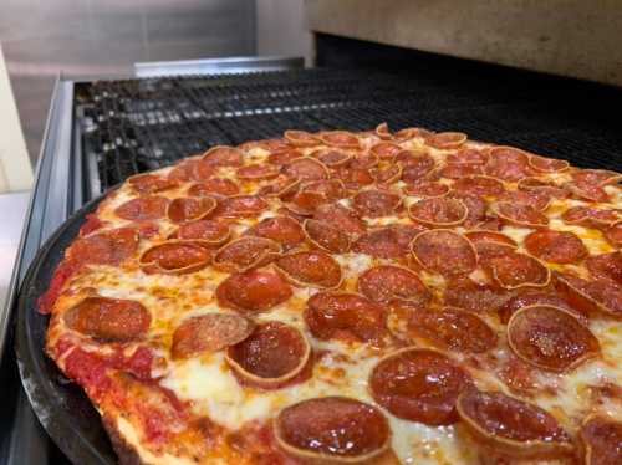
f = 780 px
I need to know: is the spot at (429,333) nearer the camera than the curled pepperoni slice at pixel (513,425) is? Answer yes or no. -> no
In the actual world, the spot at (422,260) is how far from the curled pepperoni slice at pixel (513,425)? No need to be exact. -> 0.10m
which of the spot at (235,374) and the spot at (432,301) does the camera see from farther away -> the spot at (432,301)
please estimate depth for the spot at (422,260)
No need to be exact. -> 0.31m
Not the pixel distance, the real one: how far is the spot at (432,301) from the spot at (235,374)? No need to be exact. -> 0.08m
